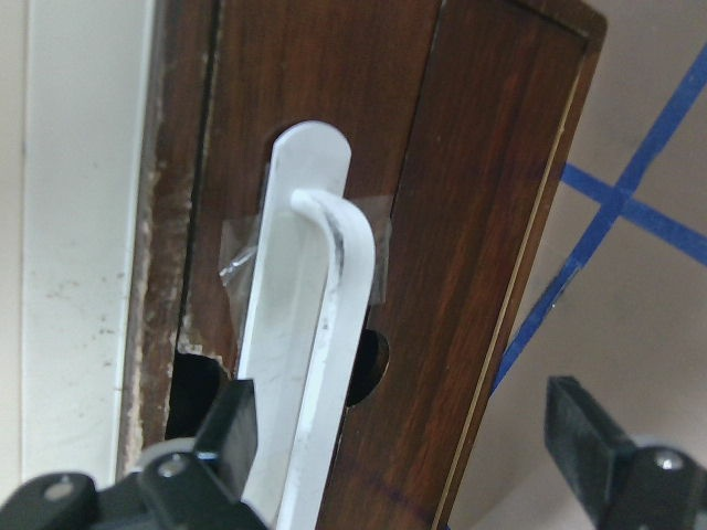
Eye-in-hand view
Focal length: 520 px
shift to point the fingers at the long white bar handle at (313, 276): left by 29 mm / up by 30 mm
